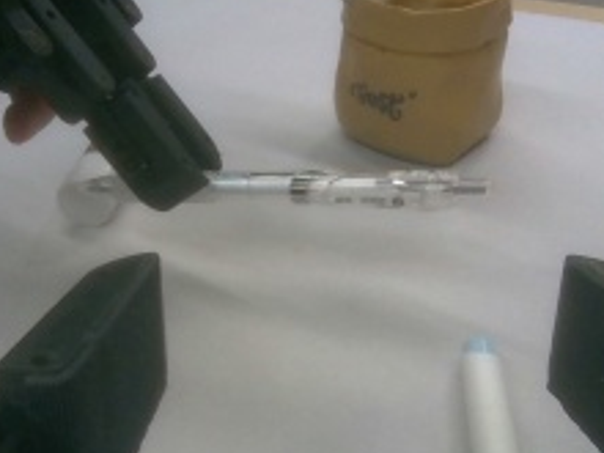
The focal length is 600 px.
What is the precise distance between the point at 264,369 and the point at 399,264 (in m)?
0.072

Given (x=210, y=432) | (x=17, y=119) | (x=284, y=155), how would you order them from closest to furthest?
(x=210, y=432) < (x=17, y=119) < (x=284, y=155)

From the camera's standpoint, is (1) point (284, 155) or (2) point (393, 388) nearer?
(2) point (393, 388)

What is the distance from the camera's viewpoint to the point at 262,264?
0.250 m

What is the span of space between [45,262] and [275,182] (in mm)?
120

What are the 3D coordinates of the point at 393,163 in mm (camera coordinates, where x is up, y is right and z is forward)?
(32, 47, 305)

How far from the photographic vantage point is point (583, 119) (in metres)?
0.323

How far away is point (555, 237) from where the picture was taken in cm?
24.6

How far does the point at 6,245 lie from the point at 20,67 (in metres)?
0.130

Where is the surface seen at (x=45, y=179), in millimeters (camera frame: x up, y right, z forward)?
(25, -138, 323)

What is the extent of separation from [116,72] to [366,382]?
0.142 m

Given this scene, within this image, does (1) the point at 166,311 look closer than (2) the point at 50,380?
No

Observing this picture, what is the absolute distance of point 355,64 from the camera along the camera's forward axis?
292mm

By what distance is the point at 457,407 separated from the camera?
18.5 centimetres

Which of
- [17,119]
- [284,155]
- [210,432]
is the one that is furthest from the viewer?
[284,155]

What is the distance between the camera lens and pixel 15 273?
0.260 meters

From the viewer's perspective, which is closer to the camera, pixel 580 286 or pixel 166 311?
pixel 580 286

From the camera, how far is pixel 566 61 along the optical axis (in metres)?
0.385

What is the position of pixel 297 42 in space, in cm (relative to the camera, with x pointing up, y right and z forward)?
(13.8, -0.3, 45.4)

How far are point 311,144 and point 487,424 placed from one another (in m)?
0.196

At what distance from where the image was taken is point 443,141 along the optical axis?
28.6cm

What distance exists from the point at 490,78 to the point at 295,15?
0.266 m

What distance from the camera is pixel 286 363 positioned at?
20.6 cm
